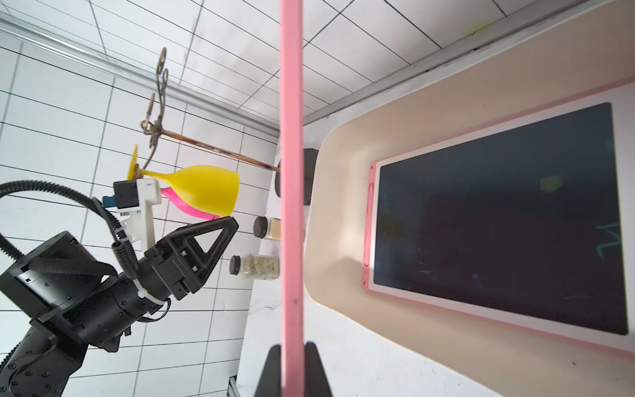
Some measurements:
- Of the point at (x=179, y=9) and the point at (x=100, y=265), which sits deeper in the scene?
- the point at (x=179, y=9)
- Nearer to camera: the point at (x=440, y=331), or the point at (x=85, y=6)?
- the point at (x=440, y=331)
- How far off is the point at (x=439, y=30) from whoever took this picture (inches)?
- 14.5 in
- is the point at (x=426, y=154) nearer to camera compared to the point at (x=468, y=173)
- no
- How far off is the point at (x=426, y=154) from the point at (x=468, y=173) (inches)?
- 2.5 in
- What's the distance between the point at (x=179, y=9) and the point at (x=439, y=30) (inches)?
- 15.2 in
